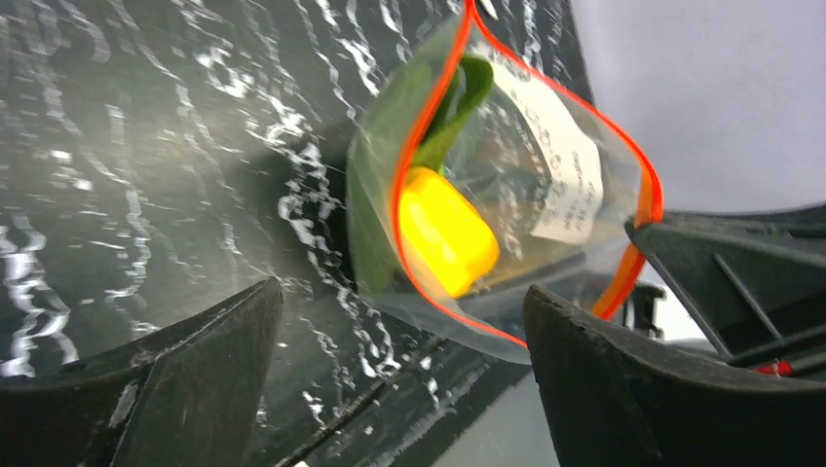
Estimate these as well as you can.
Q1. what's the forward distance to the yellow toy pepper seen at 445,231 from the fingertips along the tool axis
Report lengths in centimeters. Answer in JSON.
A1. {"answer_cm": 9.2}

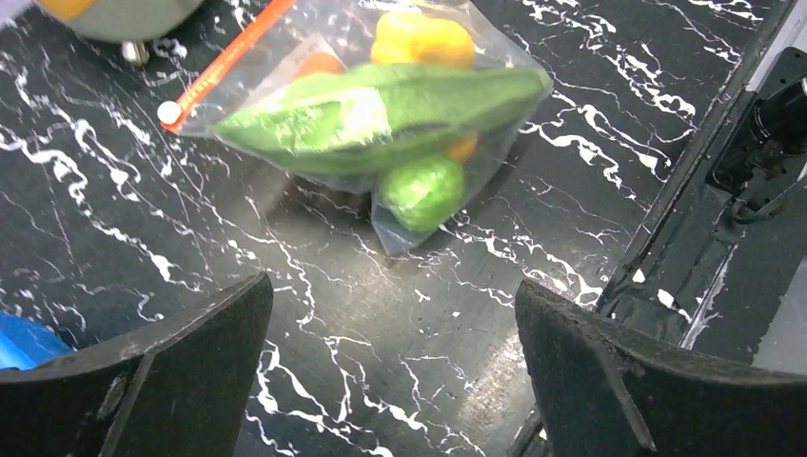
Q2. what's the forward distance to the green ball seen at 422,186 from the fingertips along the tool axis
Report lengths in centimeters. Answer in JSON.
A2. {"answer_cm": 15.3}

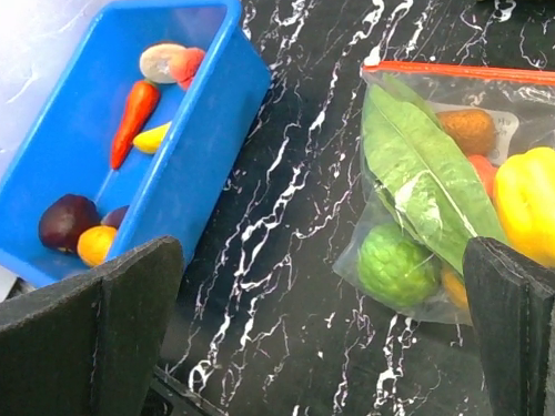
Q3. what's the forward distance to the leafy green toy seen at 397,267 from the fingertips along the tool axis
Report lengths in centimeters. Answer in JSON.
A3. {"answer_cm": 11.6}

